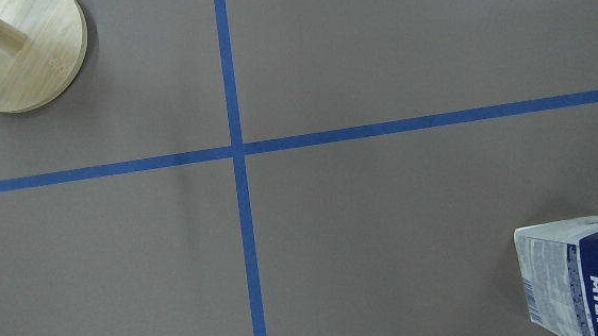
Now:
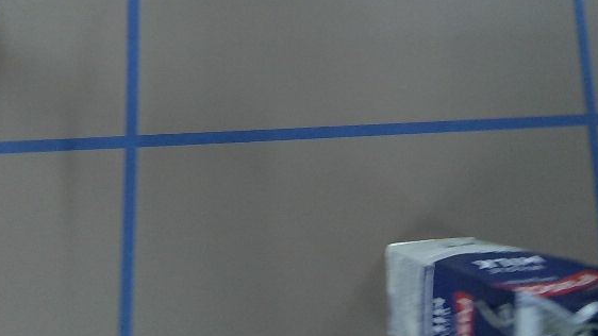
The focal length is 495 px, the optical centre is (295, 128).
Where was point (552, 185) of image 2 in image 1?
out of view
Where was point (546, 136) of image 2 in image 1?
out of view
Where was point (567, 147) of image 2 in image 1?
out of view
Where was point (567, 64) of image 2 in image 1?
out of view
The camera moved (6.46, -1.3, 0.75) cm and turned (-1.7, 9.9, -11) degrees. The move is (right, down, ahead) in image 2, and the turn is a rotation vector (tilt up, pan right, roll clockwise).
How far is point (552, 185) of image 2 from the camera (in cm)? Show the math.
In image 1: out of view, so can't triangulate
Estimated depth ≈ 44.2 cm
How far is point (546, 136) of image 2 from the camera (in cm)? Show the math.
In image 1: out of view, so can't triangulate
Estimated depth ≈ 44.7 cm
